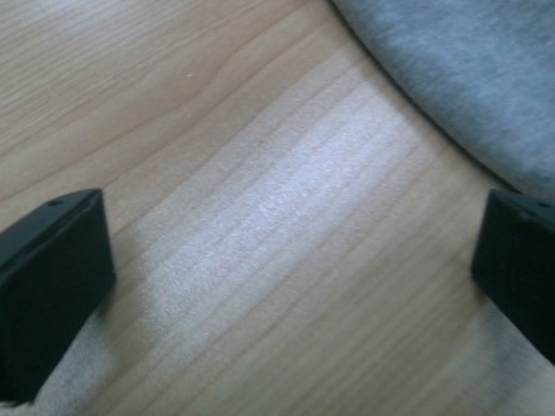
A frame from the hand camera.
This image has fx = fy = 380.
i need the depth for the point at (x=139, y=349)
Measure in mm. -> 91
The point at (x=361, y=281) closer than 50 mm to the lens? -> no
In this picture, how far from the camera is the point at (x=229, y=61)? Measure in mm. -> 124
What's the spatial distance between the point at (x=229, y=61) and the point at (x=146, y=203)? Measure in mm. -> 55
Please estimate how far the point at (x=139, y=349) lies from the point at (x=63, y=193). Measure in mm. -> 49
Can you estimate how far the point at (x=450, y=167) is from the point at (x=361, y=281)? Measure in mm. -> 45
From the camera, how far is the point at (x=450, y=167)? Measure in mm. -> 112
Say the depth of the point at (x=63, y=193). Measure in mm. -> 105
